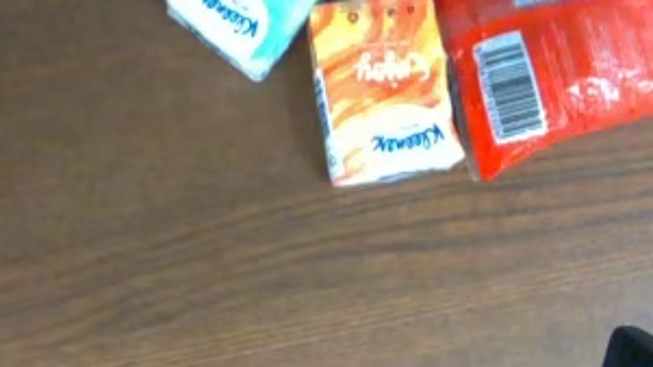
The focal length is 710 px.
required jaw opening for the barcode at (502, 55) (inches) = 0.8
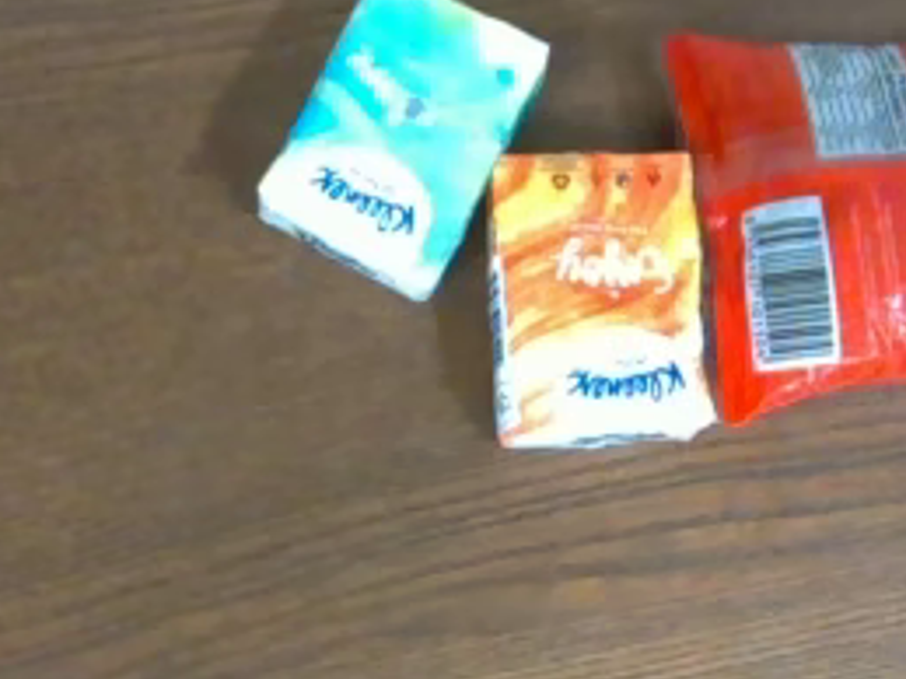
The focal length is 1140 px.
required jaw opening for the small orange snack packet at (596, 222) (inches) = 2.1
